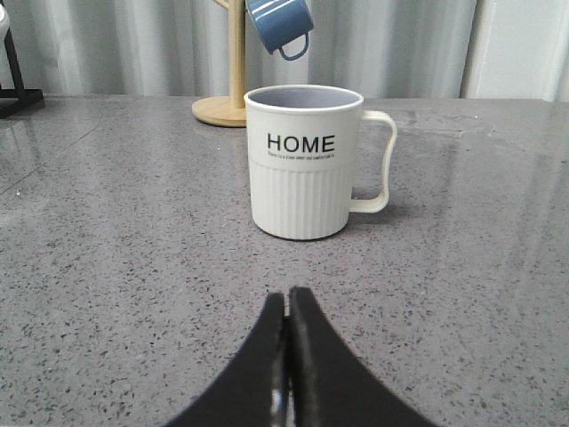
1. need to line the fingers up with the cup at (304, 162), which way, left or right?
right
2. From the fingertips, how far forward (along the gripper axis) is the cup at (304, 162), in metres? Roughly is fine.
0.18
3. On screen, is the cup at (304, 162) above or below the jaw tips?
above
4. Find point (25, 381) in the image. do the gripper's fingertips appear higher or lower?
higher
